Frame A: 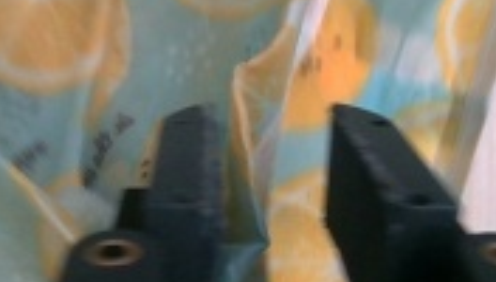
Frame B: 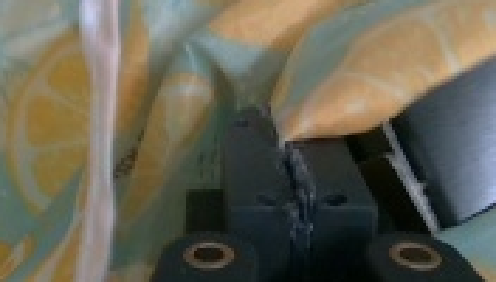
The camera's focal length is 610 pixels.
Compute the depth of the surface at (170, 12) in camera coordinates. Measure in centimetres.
12.1
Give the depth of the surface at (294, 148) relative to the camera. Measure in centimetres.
9.3
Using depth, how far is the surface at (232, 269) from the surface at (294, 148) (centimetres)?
2.7
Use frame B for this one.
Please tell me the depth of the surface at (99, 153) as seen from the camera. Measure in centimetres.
10.9
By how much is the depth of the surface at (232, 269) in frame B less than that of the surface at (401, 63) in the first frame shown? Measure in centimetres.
8.8
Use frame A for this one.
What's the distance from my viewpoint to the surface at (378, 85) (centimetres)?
15.6
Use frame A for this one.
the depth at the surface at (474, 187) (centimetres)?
15.7
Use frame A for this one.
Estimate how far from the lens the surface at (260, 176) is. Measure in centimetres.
10.3
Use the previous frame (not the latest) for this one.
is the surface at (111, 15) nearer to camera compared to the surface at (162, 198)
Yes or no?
no
